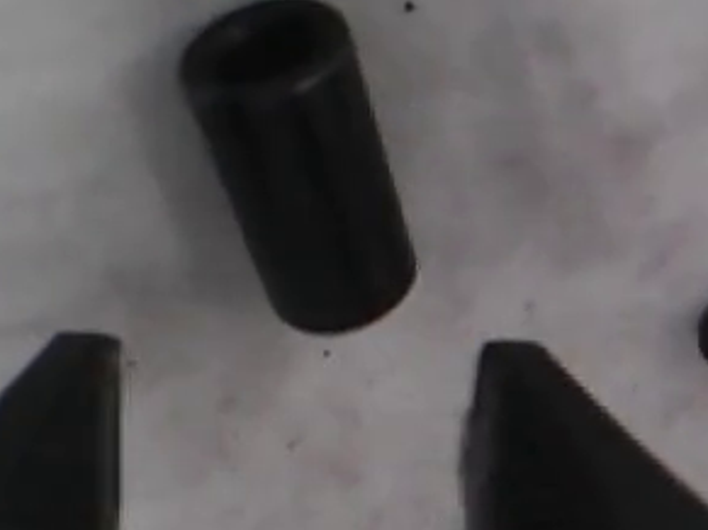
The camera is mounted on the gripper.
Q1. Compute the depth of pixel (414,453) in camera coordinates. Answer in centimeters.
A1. Approximately 17.8 centimeters.

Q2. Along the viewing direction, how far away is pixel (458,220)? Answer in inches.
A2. It's about 6.0 inches away.

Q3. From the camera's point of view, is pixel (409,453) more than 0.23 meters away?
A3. No.

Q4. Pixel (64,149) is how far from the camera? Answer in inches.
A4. Somewhere near 5.2 inches.

